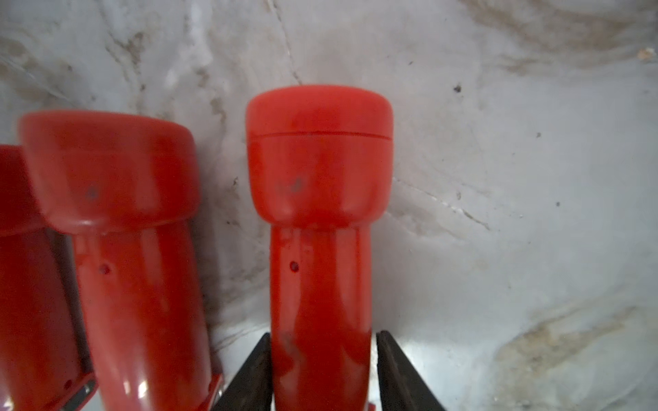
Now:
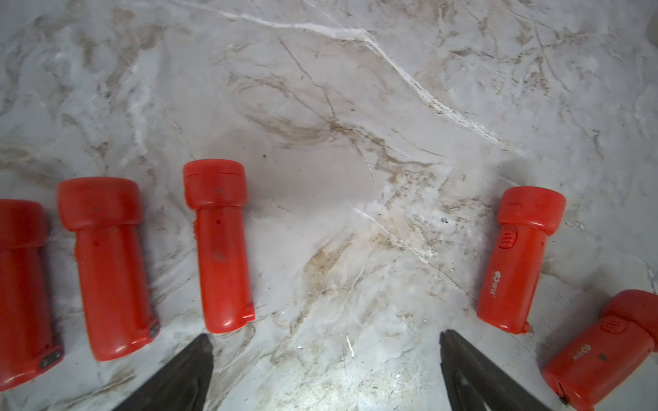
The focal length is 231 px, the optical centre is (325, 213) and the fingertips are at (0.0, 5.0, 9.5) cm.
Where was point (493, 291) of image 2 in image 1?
out of view
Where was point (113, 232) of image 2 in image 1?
[139, 244]
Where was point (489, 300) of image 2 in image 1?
out of view
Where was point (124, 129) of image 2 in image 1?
[172, 5]
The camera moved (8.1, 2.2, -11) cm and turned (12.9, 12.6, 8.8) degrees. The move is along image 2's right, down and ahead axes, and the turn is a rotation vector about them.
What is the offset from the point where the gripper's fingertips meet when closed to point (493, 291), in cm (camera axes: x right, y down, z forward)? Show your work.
In image 1: out of view, so can't triangulate
Depth by eye: about 20.6 cm
Right of the camera: about 15.1 cm
Down from the camera: about 6.5 cm
From the fingertips = (right, down, depth) - fingertips = (15.1, 6.5, 20.6) - (0.0, 5.0, 9.5) = (15.1, 1.5, 11.1) cm
Between the fingers? no
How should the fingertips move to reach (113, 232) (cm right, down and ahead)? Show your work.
In image 1: (139, 244)
Lens distortion: small
Without the rotation = (139, 244) rotated by (-12.9, -12.6, -8.8) degrees = (27, 360)
Disparity in y = 360 - 232 = 128 px
Pixels from centre = 360 - 213 = 147 px
Depth = (focal length * move down - pixels from centre * move ahead) / disparity = (231 * 2.2 - 147 * (-11)) / 128 = (508.2 - (-1617)) / 128 = 2125.2 / 128 = 16.6 cm
Right of the camera: about -15.3 cm
Down from the camera: about 1.2 cm
From the fingertips = (right, down, depth) - fingertips = (-15.3, 1.2, 16.6) - (0.0, 5.0, 9.5) = (-15.3, -3.8, 7.1) cm
Between the fingers? no
